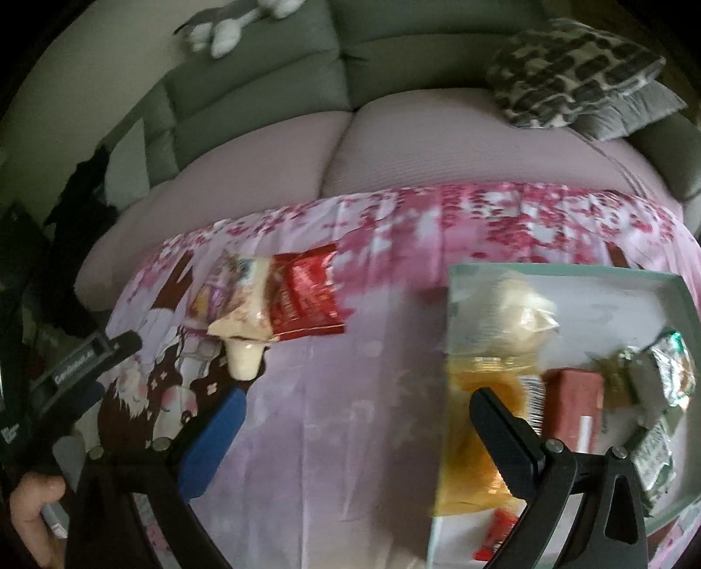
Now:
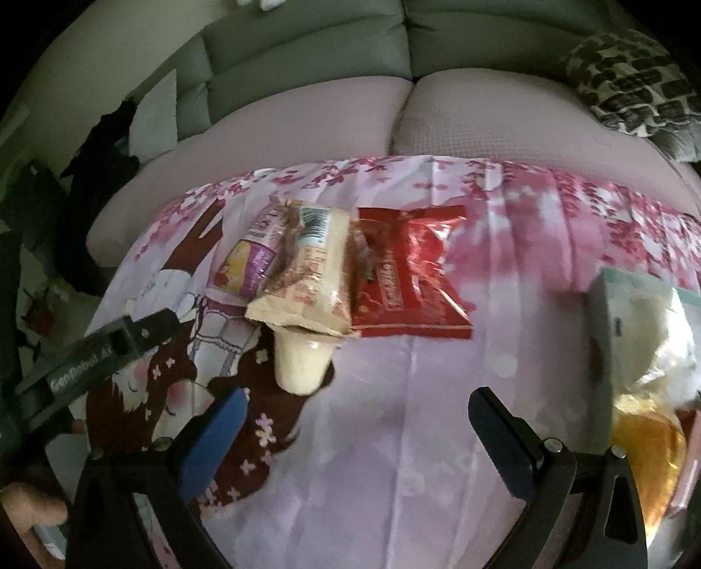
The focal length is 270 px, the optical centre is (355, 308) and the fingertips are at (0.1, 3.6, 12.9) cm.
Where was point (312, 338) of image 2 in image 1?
[247, 343]
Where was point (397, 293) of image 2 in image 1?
[293, 308]
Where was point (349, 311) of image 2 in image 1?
[270, 324]
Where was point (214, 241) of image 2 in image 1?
[188, 285]
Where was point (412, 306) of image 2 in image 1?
[302, 316]
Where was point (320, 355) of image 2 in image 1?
[254, 353]
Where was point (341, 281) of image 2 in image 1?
[263, 305]
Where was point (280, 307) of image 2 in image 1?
[227, 325]
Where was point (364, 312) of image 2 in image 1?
[278, 324]
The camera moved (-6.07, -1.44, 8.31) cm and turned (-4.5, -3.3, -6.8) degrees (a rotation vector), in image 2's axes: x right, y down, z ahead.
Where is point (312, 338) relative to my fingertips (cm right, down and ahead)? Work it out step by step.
In image 1: (247, 343)
Lens distortion: too large to triangulate
Depth ≈ 14.5 cm
Right of the camera = (x - centre x) · depth / focal length = (312 - 355) · 14.5 / 270 = -2.3 cm
Down from the camera = (y - centre y) · depth / focal length = (338 - 308) · 14.5 / 270 = 1.6 cm
From the fingertips = (right, down, depth) - fingertips = (-2.3, 1.6, 14.5) - (0.1, 3.6, 12.9) = (-2.4, -2.0, 1.6) cm
Would closing now pinch that exact spot? no
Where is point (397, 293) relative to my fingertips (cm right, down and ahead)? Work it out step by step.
In image 1: (293, 308)
Lens distortion: small
Without the rotation = (293, 308) rotated by (4.5, 3.3, 6.8) degrees = (311, 281)
Shift in x = 311 - 397 = -86 px
Pixels from centre = 311 - 355 = -44 px
Depth = (focal length · move right - pixels from centre · move ahead) / shift = (270 · (-6.07) - (-44) · 8.31) / (-86) = (-1638.9 - (-365.64)) / (-86) = -1273.26 / (-86) = 14.8 cm
Right of the camera = (x - centre x) · depth / focal length = (397 - 355) · 14.8 / 270 = 2.3 cm
Down from the camera = (y - centre y) · depth / focal length = (293 - 308) · 14.8 / 270 = -0.8 cm
From the fingertips = (right, down, depth) - fingertips = (2.3, -0.8, 14.8) - (0.1, 3.6, 12.9) = (2.2, -4.4, 1.9) cm
Would closing now pinch that exact spot? no
